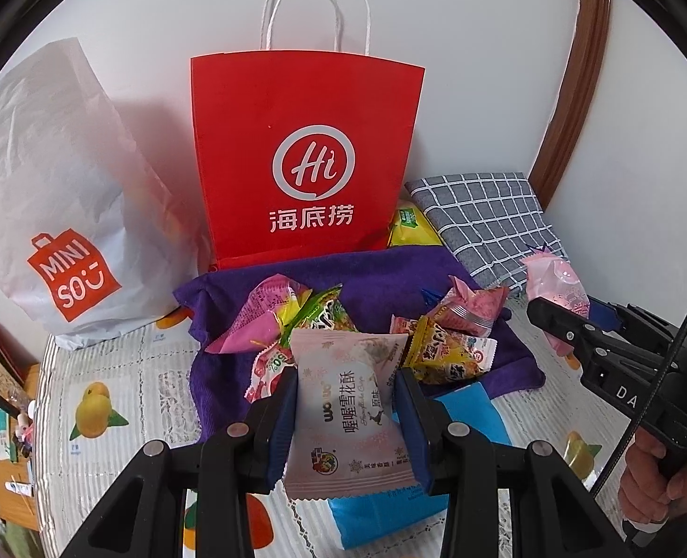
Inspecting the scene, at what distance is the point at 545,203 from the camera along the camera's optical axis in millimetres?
577

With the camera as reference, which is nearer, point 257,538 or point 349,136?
point 257,538

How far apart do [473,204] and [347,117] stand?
0.990ft

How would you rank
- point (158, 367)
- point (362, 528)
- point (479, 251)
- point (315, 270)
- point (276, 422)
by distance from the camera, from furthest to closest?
point (479, 251) → point (315, 270) → point (158, 367) → point (362, 528) → point (276, 422)

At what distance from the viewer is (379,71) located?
22.5 cm

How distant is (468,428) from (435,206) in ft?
1.30

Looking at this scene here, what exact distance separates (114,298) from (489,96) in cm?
62.1

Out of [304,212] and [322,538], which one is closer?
[322,538]

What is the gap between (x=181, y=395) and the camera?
23.1 cm

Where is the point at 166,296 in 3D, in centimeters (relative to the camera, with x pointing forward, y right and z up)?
(27.8, -19.6, -1.6)

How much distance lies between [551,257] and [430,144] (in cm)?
34.1

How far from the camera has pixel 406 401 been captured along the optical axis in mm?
88

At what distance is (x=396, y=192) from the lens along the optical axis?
336 mm

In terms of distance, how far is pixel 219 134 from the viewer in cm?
21.5

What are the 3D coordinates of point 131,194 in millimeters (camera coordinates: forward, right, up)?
(195, -184, 78)

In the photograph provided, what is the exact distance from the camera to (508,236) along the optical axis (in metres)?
0.45

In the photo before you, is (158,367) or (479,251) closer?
(158,367)

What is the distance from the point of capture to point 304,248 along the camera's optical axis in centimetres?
34.2

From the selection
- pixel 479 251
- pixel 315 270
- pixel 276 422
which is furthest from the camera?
pixel 479 251

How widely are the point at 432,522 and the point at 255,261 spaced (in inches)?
12.84

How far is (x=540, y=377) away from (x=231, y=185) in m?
0.41

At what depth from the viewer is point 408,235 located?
40.4cm

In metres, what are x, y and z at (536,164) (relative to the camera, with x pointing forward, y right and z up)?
(0.543, 0.460, 0.285)
